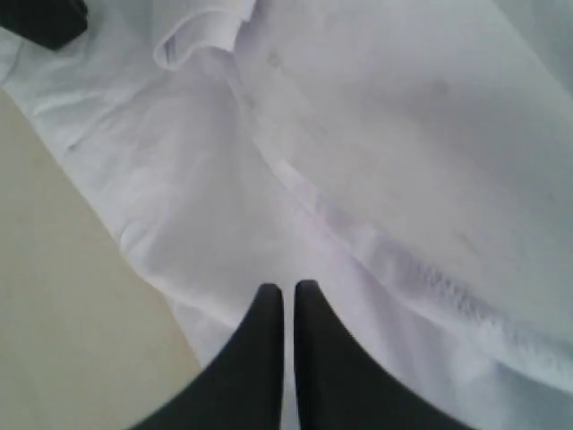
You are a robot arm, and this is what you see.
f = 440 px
<question>Which is at less depth: the surface at [543, 408] or the surface at [162, 38]?</question>
<answer>The surface at [543, 408] is nearer the lens.</answer>
<question>How much distance separates the camera from the T-shirt at pixel [403, 135]?</question>
<answer>It's roughly 0.172 meters from the lens.</answer>
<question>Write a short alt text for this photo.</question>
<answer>A robot gripper's view of a pale, wrinkled piece of cloth lying on a flat surface.</answer>
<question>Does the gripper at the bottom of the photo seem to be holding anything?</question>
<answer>It doesn't clearly seem to be holding anything, though its fingers are in front of the fabric.</answer>
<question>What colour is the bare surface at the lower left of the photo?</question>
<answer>Beige or tan</answer>
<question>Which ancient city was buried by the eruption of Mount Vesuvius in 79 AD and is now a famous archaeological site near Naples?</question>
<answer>The city was Pompeii.</answer>
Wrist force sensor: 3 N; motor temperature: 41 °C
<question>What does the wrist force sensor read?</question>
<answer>3 N</answer>
<question>For this image, determine the depth of the surface at [62, 146].</question>
<answer>0.212 meters or so.</answer>
